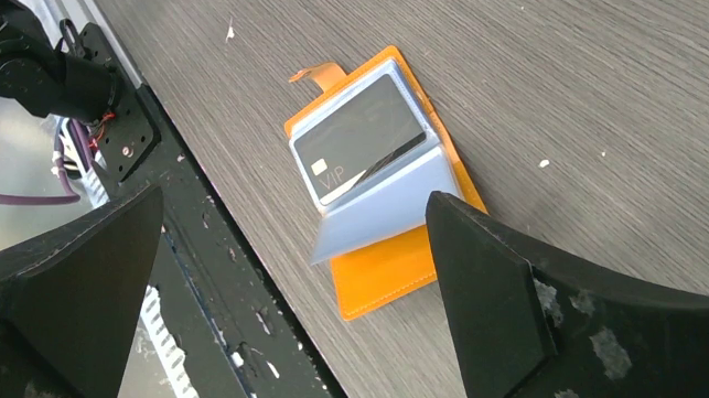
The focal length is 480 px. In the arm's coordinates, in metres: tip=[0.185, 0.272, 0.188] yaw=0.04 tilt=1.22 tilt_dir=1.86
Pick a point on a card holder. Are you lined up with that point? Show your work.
Card holder: at (383, 270)
Going straight down, the gripper lands at: (453, 233)
Gap right in the picture ≈ -0.035 m
Gap up in the picture ≈ -0.022 m
Picture right, in the arm's axes = (cos(yaw), sin(yaw)) = (cos(0.04), sin(0.04)) = (0.999, 0.040)
Picture up, in the arm's axes = (-sin(yaw), cos(yaw)) = (-0.040, 0.999)
Move = gap right · picture right + gap up · picture up = -0.035 · (0.999, 0.040) + (-0.022) · (-0.040, 0.999) = (-0.034, -0.023) m
New position = tip + move = (0.185, 0.272) + (-0.034, -0.023) = (0.151, 0.249) m
Length of the move = √((-0.034)² + (-0.023)²) = 0.041 m
Lined up (within 0.02 m)? 0.041 ≥ 0.02, so no
